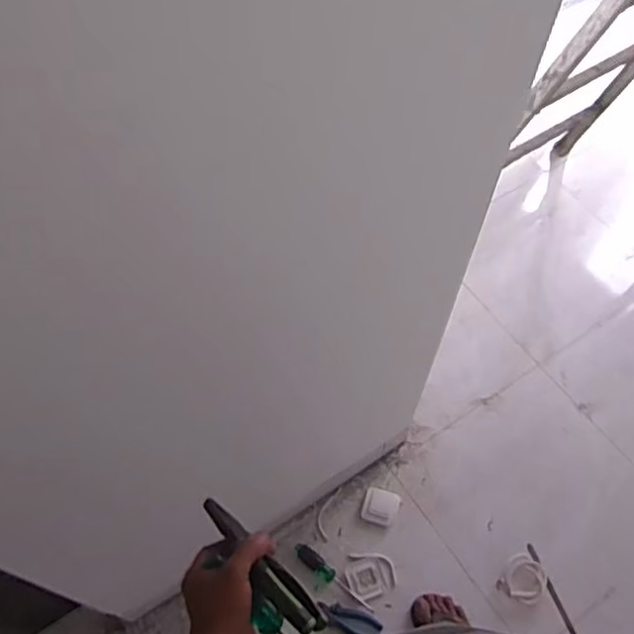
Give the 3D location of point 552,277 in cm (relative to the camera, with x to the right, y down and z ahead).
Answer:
(74.7, -12.4, 204.8)

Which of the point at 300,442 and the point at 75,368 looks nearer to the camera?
the point at 75,368

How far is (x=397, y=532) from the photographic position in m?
1.520

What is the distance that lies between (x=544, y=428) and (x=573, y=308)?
18.98 inches

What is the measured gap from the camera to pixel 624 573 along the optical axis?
1456mm

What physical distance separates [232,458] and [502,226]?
1.276 meters

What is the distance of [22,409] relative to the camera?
3.638 ft

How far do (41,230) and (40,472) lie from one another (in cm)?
42.8

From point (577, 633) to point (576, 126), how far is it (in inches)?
57.34

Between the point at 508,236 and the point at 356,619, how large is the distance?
1291 mm

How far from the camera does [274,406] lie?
1371 mm

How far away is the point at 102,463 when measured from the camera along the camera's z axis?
3.974 ft

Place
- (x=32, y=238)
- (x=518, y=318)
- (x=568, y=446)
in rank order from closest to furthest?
1. (x=32, y=238)
2. (x=568, y=446)
3. (x=518, y=318)

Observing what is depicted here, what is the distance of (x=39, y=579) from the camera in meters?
1.167

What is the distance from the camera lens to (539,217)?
2.116 m

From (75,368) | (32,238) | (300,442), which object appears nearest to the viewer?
(32,238)

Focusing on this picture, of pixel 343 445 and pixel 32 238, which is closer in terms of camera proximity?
pixel 32 238

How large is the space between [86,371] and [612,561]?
1223 mm

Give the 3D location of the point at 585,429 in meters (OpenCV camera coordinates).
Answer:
(0.679, 0.284, 1.630)

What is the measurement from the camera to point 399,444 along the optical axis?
1.637 m

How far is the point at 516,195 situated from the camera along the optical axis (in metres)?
2.132

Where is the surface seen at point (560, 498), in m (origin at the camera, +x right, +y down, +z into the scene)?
(0.588, 0.440, 1.561)

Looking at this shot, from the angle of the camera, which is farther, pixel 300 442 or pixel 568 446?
pixel 568 446
